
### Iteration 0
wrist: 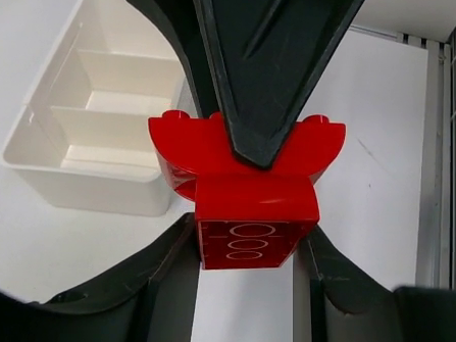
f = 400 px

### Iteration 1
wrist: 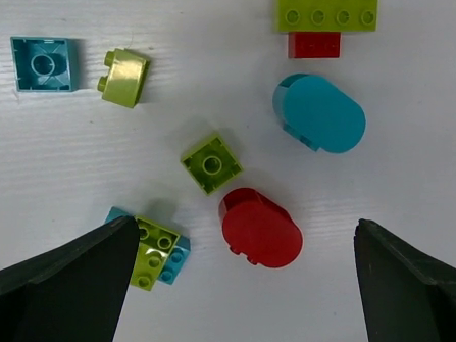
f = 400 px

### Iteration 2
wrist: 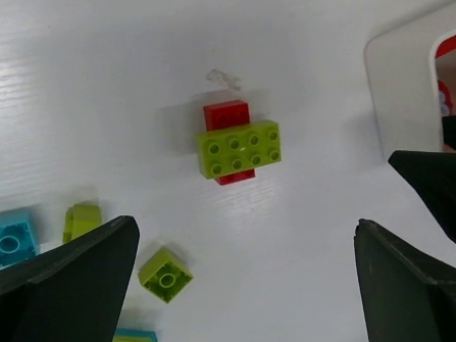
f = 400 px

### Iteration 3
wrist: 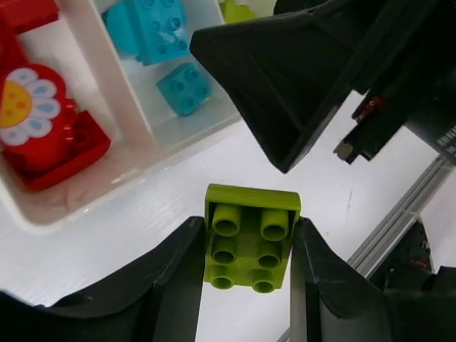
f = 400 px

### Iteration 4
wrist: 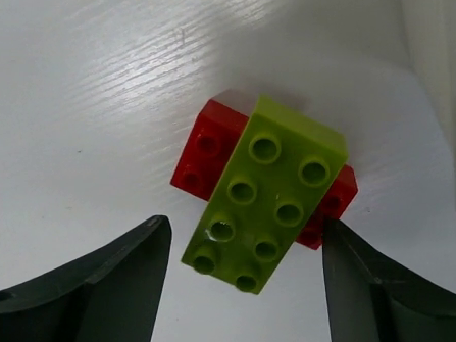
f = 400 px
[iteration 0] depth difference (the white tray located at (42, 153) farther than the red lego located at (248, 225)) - 307 millimetres
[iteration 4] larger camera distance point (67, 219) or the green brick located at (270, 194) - Point (67, 219)
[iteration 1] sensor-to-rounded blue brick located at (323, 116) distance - 264 millimetres
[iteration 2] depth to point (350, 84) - 367 millimetres
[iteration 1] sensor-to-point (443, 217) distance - 331 millimetres
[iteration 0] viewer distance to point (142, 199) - 385 millimetres
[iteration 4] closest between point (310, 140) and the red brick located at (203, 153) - Point (310, 140)
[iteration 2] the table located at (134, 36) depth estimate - 291 millimetres
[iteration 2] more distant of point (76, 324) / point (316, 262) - Point (316, 262)
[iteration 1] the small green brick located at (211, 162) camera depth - 279 millimetres
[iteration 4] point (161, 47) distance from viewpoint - 151 millimetres
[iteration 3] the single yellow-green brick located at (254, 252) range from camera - 105 millimetres
